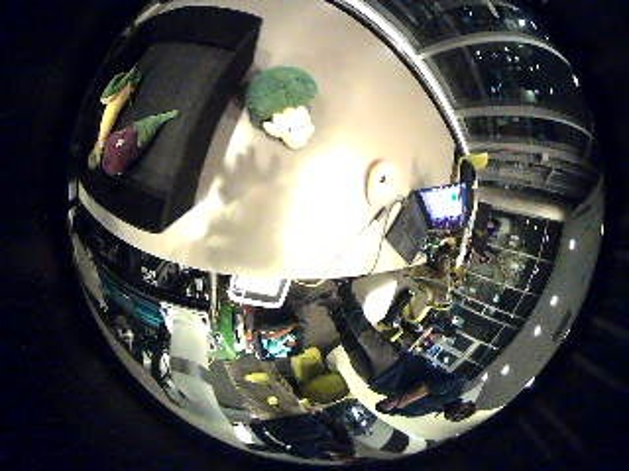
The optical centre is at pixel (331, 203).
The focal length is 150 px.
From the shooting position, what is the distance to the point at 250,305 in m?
0.909

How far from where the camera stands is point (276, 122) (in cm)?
26.9

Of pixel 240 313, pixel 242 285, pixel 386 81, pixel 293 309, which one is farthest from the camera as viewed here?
pixel 293 309

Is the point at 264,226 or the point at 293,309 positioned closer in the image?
the point at 264,226

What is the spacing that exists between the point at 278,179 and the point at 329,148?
15.8 centimetres

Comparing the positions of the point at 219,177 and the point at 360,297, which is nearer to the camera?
the point at 219,177

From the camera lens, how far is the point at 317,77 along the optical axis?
32.9 centimetres

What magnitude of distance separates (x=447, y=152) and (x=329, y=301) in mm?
1637

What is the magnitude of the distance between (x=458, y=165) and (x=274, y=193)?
2.204 m

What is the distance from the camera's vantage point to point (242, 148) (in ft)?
0.911

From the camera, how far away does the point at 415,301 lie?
2226 mm

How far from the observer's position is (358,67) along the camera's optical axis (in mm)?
384

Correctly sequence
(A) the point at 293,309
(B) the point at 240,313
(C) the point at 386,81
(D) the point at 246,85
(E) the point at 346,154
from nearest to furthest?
1. (D) the point at 246,85
2. (E) the point at 346,154
3. (C) the point at 386,81
4. (B) the point at 240,313
5. (A) the point at 293,309

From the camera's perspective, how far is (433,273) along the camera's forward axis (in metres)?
1.187

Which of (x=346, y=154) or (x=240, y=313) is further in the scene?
(x=240, y=313)

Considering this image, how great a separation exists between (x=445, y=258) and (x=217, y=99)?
6.055 feet

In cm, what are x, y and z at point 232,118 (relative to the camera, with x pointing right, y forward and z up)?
(-21.7, 25.4, 16.6)

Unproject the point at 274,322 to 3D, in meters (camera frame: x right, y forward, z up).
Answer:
(-0.435, 0.806, -0.927)

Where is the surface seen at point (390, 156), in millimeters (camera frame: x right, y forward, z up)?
(207, 512, 147)

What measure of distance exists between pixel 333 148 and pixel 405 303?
2819mm

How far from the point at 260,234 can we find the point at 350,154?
1.077 feet

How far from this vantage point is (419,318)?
1.924 m

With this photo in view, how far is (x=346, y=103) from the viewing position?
389 millimetres
